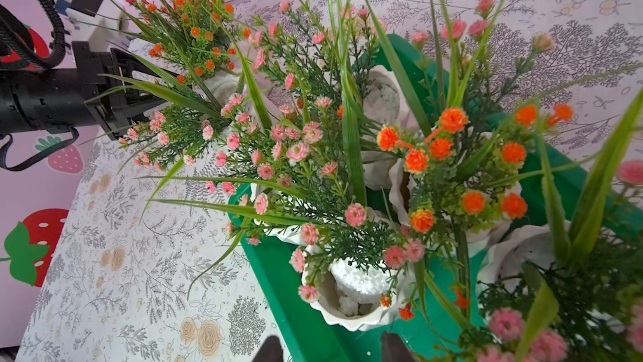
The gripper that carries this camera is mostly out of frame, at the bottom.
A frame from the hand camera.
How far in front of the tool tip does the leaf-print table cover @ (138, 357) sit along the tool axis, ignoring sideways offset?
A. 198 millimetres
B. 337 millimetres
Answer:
A
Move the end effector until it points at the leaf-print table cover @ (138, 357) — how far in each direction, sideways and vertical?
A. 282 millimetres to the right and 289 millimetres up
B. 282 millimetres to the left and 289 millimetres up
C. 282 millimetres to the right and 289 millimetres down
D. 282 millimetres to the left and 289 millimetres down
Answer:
D
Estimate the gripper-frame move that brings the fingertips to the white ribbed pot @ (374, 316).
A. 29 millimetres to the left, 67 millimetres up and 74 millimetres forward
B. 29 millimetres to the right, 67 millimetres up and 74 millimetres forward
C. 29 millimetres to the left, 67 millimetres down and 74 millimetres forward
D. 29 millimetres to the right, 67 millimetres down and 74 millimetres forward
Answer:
D
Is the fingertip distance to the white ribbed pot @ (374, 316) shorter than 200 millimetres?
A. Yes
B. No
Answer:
A
